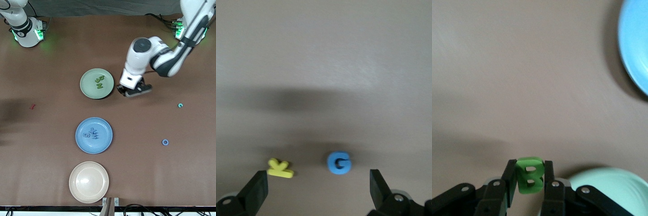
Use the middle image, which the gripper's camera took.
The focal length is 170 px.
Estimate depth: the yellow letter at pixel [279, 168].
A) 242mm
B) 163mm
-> A) 242mm
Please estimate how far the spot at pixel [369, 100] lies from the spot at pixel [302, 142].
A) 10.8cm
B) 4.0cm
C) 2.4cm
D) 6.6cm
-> A) 10.8cm
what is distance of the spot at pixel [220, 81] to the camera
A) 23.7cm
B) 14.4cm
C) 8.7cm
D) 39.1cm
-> A) 23.7cm
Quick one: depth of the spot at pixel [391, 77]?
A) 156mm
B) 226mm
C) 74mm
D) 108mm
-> B) 226mm
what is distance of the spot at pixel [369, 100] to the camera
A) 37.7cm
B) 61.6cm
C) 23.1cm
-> C) 23.1cm
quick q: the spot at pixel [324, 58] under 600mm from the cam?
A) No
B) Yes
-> B) Yes
